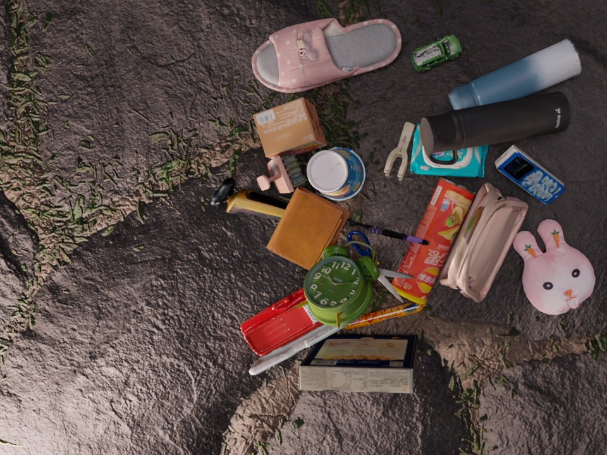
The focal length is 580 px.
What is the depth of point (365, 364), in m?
0.960
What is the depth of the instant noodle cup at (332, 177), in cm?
100.9
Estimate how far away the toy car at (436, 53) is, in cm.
101.5
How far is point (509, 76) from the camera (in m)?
0.953
